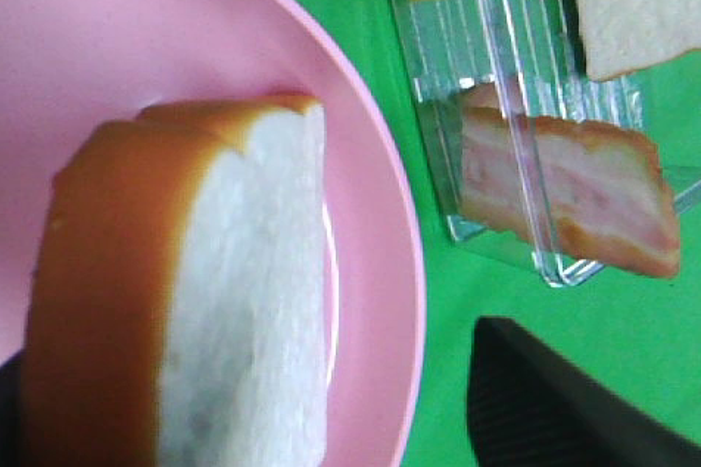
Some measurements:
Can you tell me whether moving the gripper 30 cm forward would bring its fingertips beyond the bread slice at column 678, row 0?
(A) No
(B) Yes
(B) Yes
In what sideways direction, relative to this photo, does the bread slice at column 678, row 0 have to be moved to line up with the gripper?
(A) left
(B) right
(A) left
